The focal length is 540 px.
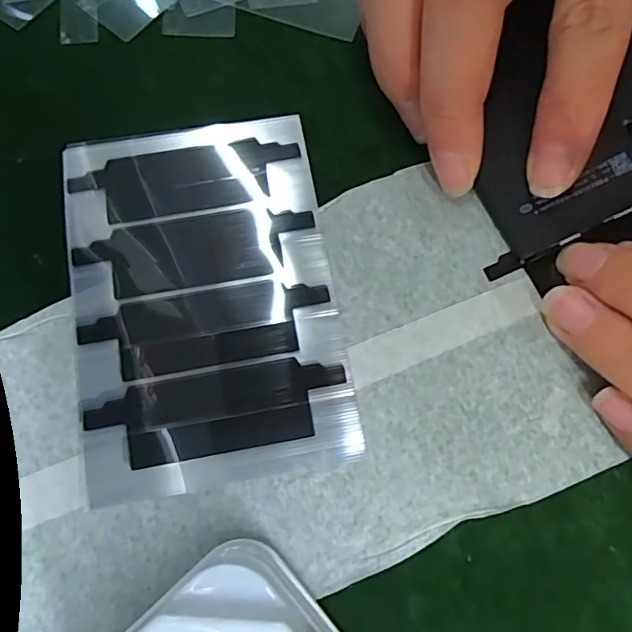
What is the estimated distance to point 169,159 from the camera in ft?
0.49

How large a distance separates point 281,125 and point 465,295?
0.07 meters

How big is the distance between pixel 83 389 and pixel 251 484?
47mm

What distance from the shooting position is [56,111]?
15.6 cm

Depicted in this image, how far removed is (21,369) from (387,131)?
11.7cm

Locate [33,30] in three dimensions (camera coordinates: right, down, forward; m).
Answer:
(-0.084, -0.085, 0.162)

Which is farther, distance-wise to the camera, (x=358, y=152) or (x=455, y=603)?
(x=358, y=152)

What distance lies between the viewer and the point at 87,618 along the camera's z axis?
0.12 meters

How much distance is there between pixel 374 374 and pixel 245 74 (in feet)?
0.31

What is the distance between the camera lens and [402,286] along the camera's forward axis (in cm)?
14.3

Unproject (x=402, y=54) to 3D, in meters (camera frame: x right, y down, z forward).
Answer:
(0.022, -0.066, 0.136)

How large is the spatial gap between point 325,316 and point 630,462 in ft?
0.27

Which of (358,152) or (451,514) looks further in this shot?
(358,152)

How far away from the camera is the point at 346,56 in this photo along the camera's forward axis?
0.532 feet

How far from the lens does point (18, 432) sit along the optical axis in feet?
0.43

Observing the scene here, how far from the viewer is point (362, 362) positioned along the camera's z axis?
0.14 m

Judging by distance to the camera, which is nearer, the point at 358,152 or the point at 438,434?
the point at 438,434

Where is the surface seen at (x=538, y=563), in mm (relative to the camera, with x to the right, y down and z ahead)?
(51, 56, 124)

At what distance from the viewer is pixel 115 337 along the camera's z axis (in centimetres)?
13.5

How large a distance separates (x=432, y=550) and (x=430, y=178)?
96mm

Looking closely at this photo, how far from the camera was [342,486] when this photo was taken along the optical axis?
0.13 meters
